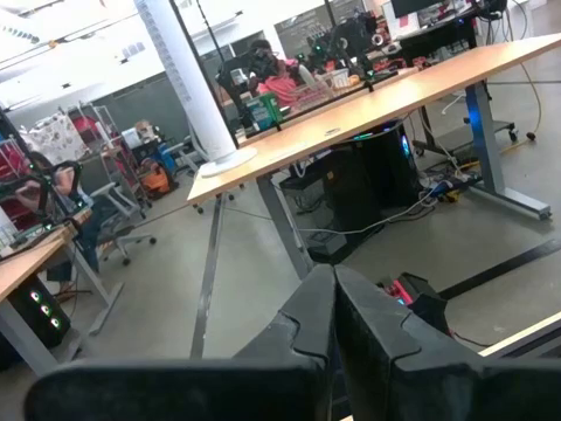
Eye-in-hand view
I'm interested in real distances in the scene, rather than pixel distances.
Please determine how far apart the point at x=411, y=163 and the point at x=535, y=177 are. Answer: About 0.71 meters.
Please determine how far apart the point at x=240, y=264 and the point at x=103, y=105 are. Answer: About 2.91 meters.
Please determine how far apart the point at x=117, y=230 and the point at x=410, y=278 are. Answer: About 3.85 meters.
